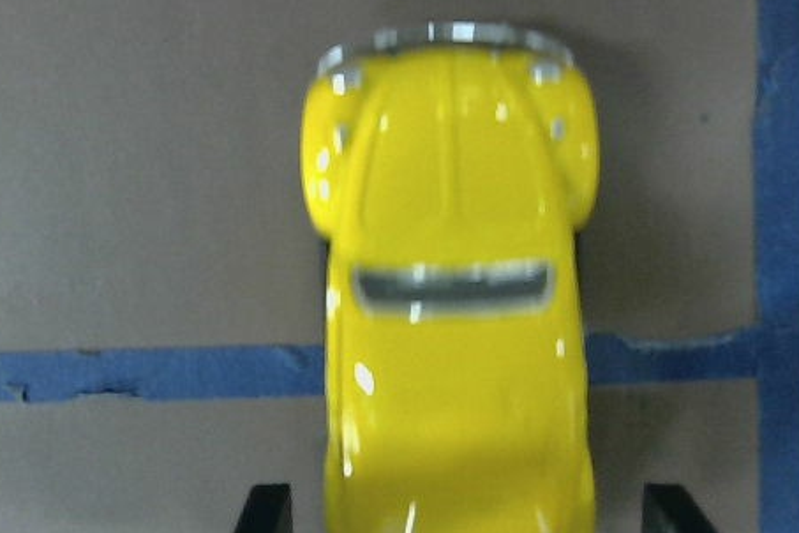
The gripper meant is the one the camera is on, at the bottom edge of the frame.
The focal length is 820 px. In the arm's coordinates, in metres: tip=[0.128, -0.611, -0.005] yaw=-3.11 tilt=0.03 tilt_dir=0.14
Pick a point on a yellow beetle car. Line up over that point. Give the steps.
Yellow beetle car: pixel (450, 133)
Going straight down, the gripper lands at: (465, 522)
Error right in the picture ≈ -0.003 m
Error up in the picture ≈ 0.075 m
Picture right, in the arm's axes = (cos(yaw), sin(yaw)) = (cos(-3.11), sin(-3.11)) = (-1.000, -0.032)
Picture up, in the arm's axes = (-sin(yaw), cos(yaw)) = (0.032, -1.000)
Move = error right · picture right + error up · picture up = -0.003 · (-1.000, -0.032) + 0.075 · (0.032, -1.000) = (0.005, -0.075) m
New position = tip + move = (0.128, -0.611) + (0.005, -0.075) = (0.133, -0.686) m
Distance to move = √(0.005² + (-0.075)²) = 0.075 m
Already lined up (within 0.02 m)? 0.075 ≥ 0.02, so no
